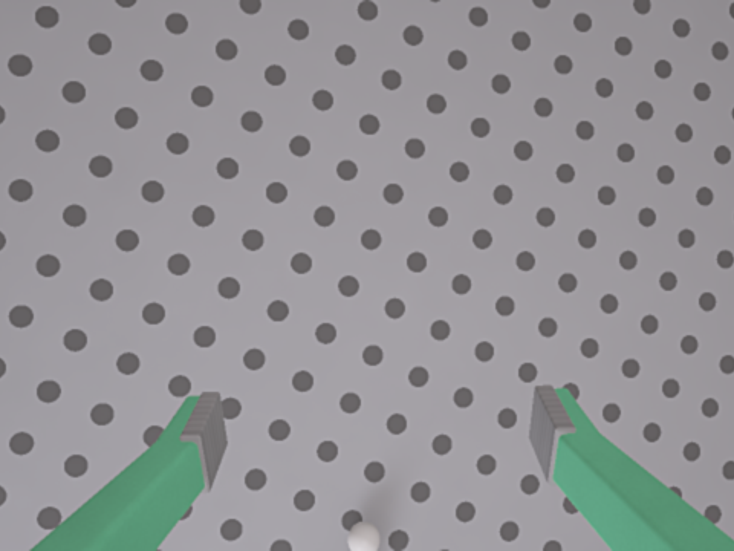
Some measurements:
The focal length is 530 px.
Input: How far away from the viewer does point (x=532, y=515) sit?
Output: 37.2 centimetres
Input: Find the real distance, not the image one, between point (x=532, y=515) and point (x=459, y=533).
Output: 5.4 centimetres
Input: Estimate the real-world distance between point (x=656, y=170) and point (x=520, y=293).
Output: 14.0 centimetres
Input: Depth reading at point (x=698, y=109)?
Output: 39.2 centimetres
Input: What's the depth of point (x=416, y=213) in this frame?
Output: 36.7 centimetres
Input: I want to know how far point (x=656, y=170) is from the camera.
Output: 38.8 centimetres
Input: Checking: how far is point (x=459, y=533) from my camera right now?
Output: 36.6 centimetres
